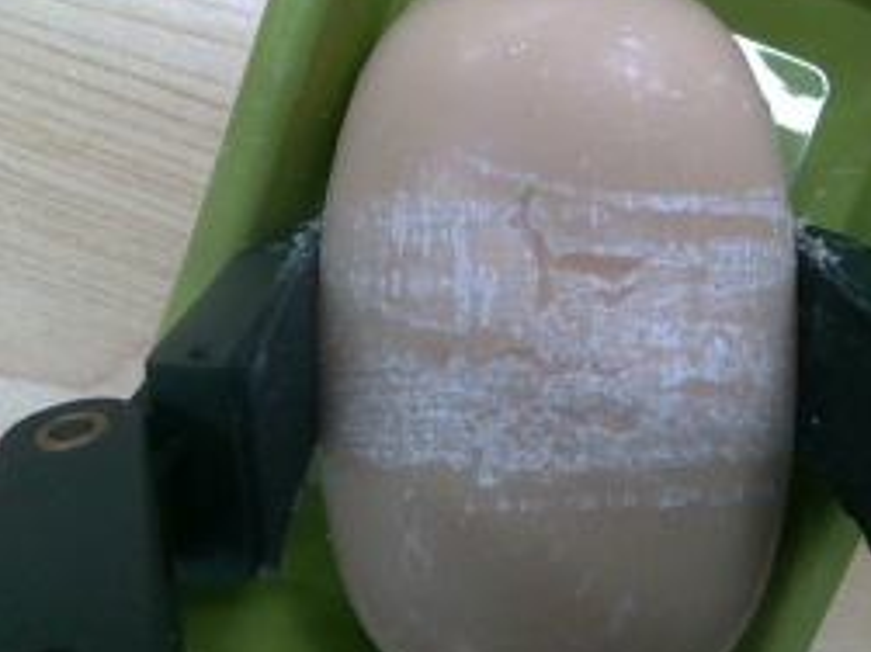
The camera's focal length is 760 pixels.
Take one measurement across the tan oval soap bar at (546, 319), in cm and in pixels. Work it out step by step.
Physical span ≈ 5.2 cm
Endpoints: (324, 319), (792, 319)
Span in pixels = 792 - 324 = 468 px
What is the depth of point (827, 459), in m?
0.083
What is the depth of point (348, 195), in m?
0.081
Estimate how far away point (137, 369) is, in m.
0.129
